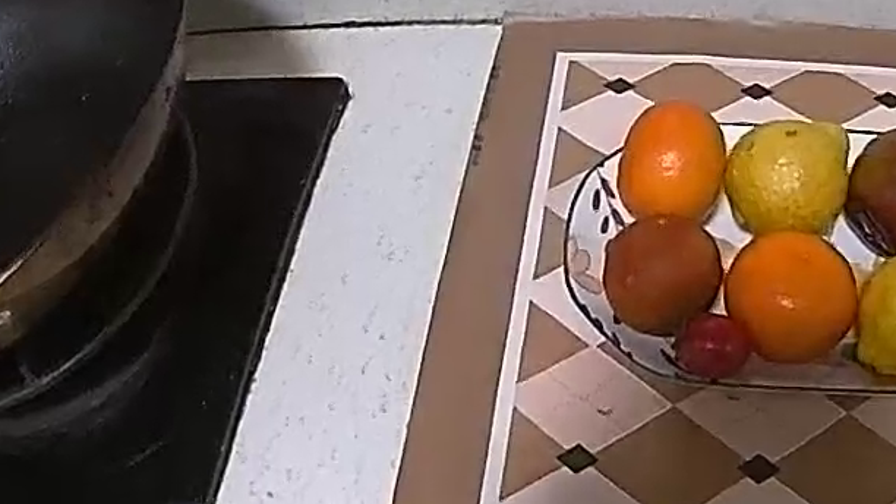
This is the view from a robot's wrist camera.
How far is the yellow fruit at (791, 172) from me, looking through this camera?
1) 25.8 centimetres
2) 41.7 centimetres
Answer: 2
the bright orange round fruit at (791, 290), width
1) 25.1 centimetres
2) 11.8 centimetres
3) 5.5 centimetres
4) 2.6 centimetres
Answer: 3
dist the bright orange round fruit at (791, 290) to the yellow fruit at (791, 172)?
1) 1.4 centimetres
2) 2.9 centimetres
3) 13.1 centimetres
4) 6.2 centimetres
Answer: 4
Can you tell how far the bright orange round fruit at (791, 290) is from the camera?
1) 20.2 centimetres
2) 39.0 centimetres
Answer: 2
